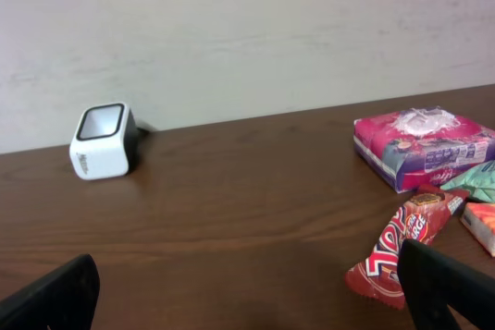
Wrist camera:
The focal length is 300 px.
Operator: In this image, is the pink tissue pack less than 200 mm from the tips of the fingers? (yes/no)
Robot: No
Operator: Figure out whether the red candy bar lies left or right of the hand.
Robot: Right
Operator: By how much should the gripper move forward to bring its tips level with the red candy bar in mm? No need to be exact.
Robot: 173 mm
